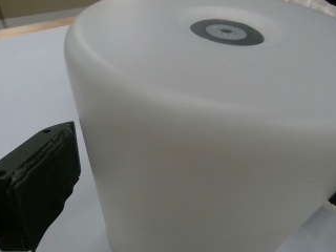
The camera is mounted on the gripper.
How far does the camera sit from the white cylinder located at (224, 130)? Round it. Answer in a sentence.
The estimated depth of the white cylinder located at (224, 130) from the camera is 4 cm.
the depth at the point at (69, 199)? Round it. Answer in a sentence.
The camera sees the point at (69, 199) at a depth of 15 cm.
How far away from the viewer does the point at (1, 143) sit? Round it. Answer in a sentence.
The depth of the point at (1, 143) is 18 cm.
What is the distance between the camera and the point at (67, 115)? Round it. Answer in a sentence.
The point at (67, 115) lies at roughly 21 cm from the camera.
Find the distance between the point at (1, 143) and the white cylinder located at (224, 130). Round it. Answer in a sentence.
Measured in 3D, the distance from the point at (1, 143) to the white cylinder located at (224, 130) is 20 cm.
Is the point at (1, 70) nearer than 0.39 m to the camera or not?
yes
